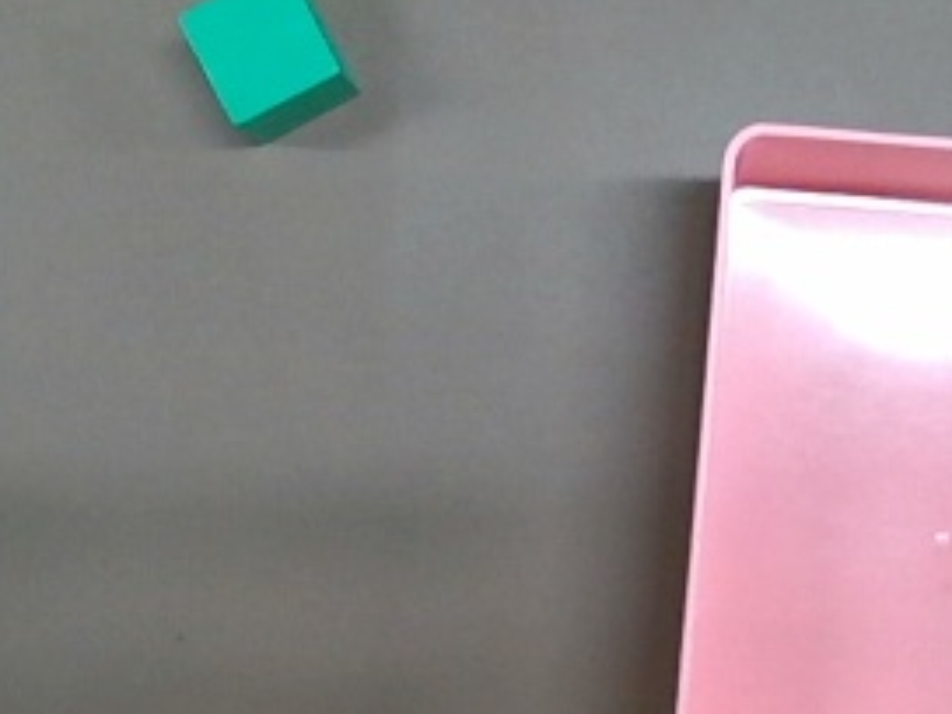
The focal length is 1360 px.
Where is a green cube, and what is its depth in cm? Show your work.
Pixel: (260, 40)
Endpoints: (212, 84), (324, 25)
Size in pixels = √((324 - 212)² + (84 - 25)²) = 127 px
Physical size ≈ 5.0 cm
Depth = focal length · physical size / size in pixels = 1360 · 5.0 / 127 = 53.5 cm
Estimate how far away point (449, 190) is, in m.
0.585
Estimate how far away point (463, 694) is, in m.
0.621
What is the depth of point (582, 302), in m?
0.592
